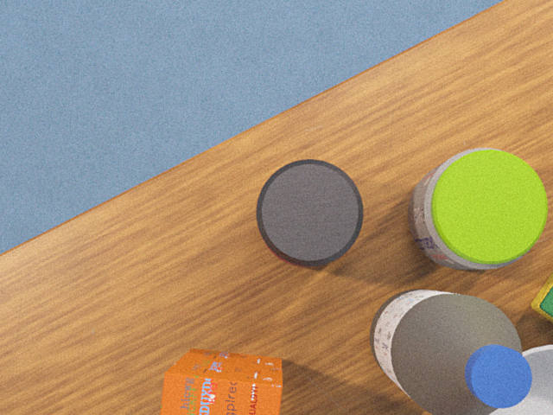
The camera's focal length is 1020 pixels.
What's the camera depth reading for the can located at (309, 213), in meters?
about 0.699 m
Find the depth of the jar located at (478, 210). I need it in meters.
about 0.692 m
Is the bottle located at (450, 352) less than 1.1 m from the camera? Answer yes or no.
yes
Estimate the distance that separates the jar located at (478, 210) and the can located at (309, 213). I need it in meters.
about 0.114 m
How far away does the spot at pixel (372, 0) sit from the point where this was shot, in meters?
about 1.677 m
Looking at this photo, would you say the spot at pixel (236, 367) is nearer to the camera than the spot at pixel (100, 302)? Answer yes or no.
yes
